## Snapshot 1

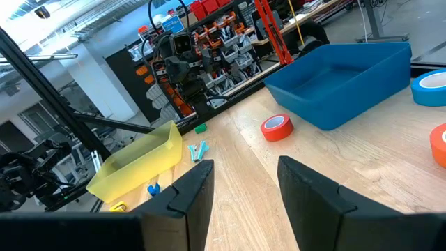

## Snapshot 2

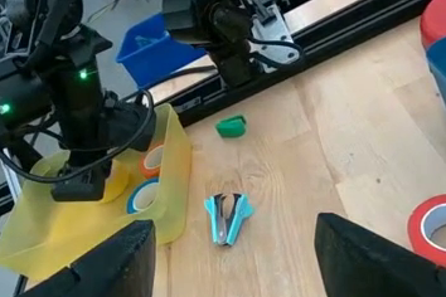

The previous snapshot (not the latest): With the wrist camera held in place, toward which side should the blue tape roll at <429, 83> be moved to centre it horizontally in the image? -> Left.
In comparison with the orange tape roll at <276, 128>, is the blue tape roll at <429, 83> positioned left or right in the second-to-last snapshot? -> Right.
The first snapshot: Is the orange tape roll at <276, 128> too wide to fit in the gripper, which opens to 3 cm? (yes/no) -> Yes.
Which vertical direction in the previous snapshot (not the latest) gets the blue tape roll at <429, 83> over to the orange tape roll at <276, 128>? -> Down.
